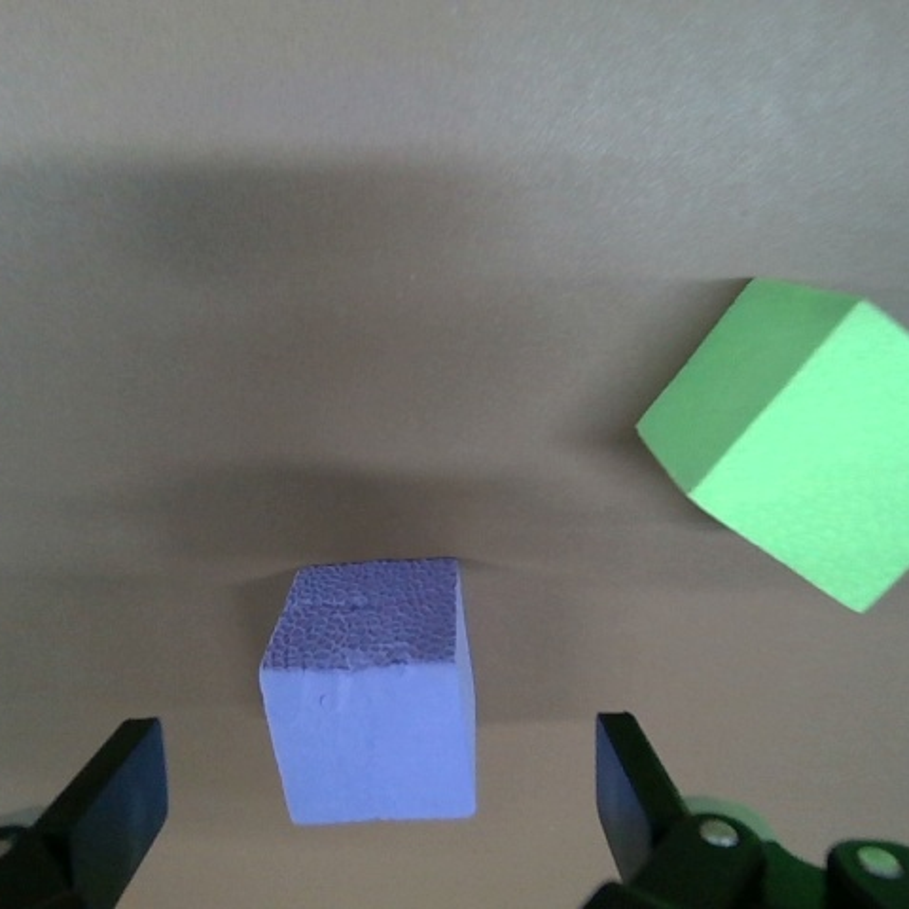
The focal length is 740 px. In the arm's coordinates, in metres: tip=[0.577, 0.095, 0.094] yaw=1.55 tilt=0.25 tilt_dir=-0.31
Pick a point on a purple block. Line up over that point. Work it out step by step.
Purple block: pixel (374, 692)
Going straight down, the gripper lands at: (417, 530)
Error right in the image ≈ -0.008 m
Error up in the image ≈ -0.022 m
Image right, in the arm's axes = (cos(yaw), sin(yaw)) = (cos(1.55), sin(1.55)) = (0.021, 1.000)
Image up, in the arm's axes = (-sin(yaw), cos(yaw)) = (-1.000, 0.021)
Move = error right × image right + error up × image up = -0.008 × (0.021, 1.000) + (-0.022) × (-1.000, 0.021) = (0.022, -0.008) m
Target = tip + move = (0.577, 0.095) + (0.022, -0.008) = (0.599, 0.087) m
Distance to move = √(0.022² + (-0.008)²) = 0.023 m
Already lined up (within 0.02 m)? 0.023 ≥ 0.02, so no
